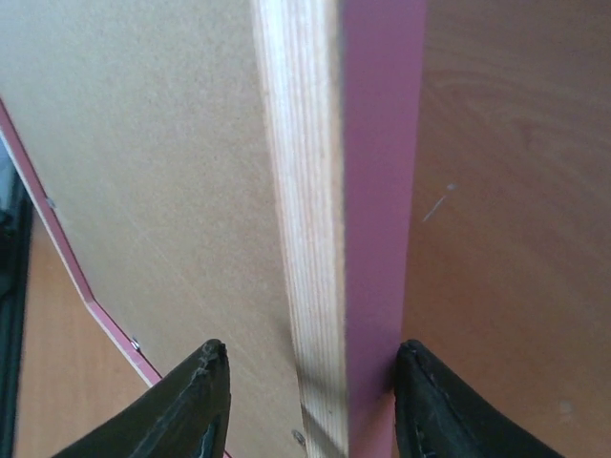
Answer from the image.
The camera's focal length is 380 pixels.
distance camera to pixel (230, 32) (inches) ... 3
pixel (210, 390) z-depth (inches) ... 3
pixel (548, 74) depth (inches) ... 10
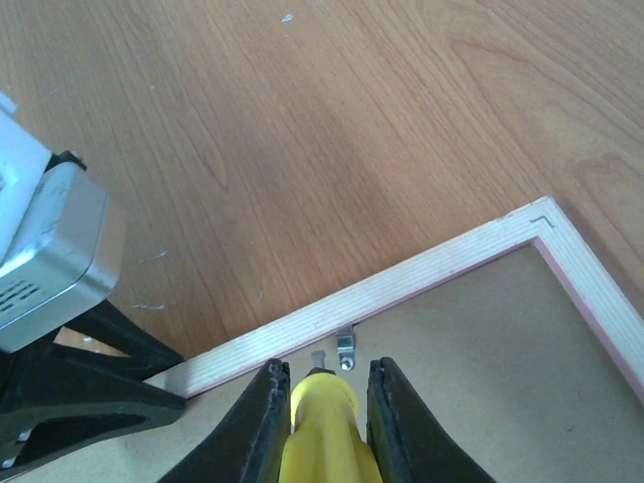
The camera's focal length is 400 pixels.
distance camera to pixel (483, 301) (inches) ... 7
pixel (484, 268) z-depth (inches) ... 8
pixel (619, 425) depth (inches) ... 6
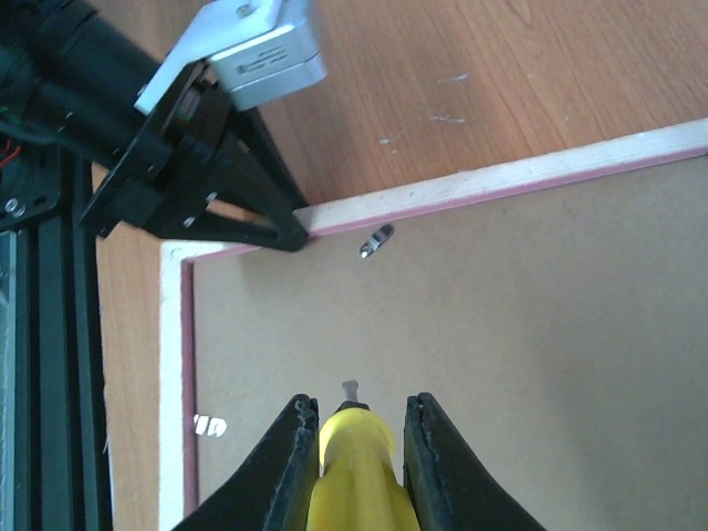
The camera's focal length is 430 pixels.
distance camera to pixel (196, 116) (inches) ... 7
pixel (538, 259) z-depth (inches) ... 9
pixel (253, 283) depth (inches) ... 10
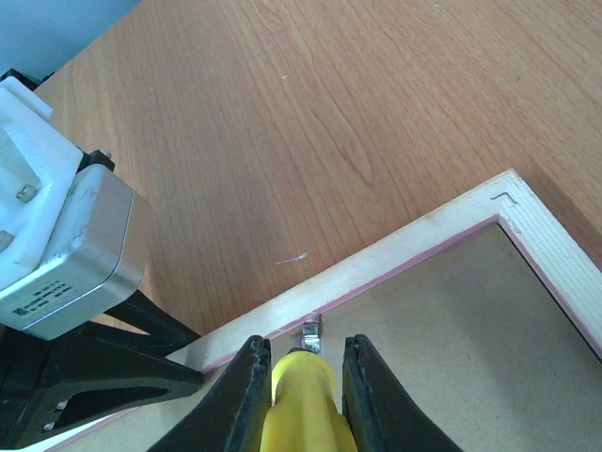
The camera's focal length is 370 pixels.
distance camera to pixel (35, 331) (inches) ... 5
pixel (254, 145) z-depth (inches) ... 10
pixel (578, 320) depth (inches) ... 5
